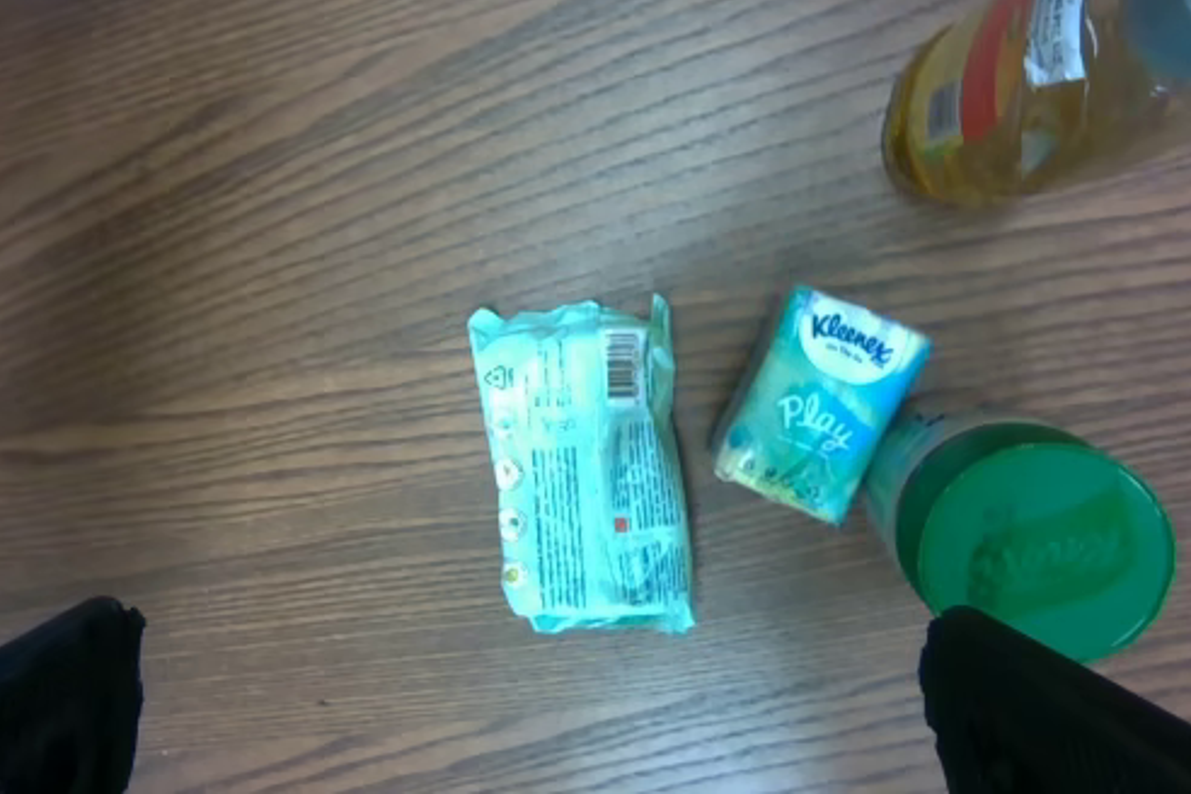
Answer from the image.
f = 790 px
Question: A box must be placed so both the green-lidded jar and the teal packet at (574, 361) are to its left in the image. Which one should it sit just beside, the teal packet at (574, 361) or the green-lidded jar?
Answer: The green-lidded jar

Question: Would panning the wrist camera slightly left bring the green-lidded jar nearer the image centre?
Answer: No

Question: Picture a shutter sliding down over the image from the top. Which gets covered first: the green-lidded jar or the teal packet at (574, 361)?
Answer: The teal packet

